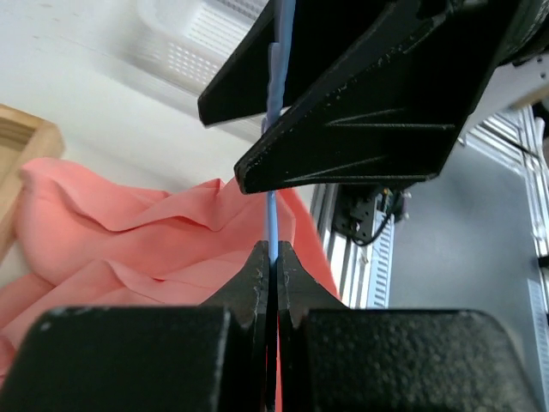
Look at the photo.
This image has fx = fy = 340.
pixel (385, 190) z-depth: 0.614 m
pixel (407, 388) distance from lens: 0.030 m
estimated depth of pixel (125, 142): 0.452 m
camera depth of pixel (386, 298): 0.522 m
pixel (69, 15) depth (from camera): 0.496 m
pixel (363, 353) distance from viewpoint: 0.032 m
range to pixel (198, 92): 0.534 m
